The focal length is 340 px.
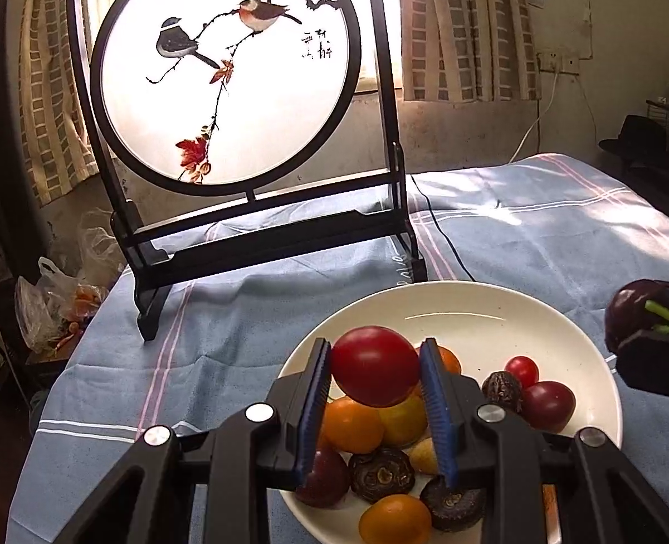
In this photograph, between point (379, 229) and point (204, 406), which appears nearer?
point (204, 406)

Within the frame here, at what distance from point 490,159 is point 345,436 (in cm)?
111.3

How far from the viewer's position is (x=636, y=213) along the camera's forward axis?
373 millimetres

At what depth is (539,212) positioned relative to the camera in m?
0.446

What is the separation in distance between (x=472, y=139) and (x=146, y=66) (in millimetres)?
1014

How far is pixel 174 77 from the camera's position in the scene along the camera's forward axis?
287 mm

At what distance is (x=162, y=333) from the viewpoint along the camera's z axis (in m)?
0.376

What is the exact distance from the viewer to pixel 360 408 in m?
0.194

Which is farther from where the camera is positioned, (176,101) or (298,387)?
(176,101)

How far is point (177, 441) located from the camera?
7.1 cm

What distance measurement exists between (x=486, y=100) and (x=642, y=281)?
3.053 ft

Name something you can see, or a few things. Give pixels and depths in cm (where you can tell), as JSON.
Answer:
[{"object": "bare tablecloth", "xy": [574, 233], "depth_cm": 38.5}, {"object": "red tomato", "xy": [375, 365], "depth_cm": 10.8}, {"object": "black cable", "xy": [449, 243]}, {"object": "white plate", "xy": [491, 311], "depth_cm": 28.7}, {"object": "bird screen", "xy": [226, 82], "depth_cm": 30.5}, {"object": "piled fruit", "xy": [396, 523], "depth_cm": 14.4}]

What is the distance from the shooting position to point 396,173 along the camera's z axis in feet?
1.220

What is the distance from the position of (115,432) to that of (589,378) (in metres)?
0.417

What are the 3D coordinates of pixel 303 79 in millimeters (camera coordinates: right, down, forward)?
(-37, -201, 320)

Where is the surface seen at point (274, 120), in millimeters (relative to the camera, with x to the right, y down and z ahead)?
(-68, -161, 338)

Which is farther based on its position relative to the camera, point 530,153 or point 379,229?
point 530,153

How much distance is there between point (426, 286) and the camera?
31.1cm
